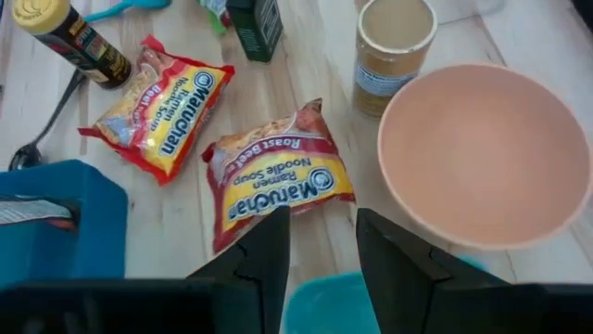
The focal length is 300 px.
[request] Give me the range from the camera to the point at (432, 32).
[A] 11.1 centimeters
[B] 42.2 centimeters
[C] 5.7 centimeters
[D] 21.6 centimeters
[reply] D
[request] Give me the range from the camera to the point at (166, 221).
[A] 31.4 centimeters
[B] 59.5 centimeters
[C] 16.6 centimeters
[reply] A
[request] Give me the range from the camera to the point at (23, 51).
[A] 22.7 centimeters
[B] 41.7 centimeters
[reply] B
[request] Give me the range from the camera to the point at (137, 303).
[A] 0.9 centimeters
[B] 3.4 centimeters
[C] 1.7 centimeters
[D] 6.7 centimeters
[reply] B
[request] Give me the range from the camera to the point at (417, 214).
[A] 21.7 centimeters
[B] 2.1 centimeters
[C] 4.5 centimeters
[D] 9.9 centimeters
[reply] A
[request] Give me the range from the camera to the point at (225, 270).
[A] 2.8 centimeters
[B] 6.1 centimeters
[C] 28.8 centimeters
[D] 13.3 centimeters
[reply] B
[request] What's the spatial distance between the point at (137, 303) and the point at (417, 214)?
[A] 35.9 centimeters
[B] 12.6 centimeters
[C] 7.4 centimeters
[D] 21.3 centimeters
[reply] D
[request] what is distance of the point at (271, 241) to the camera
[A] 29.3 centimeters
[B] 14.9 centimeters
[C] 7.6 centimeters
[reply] C
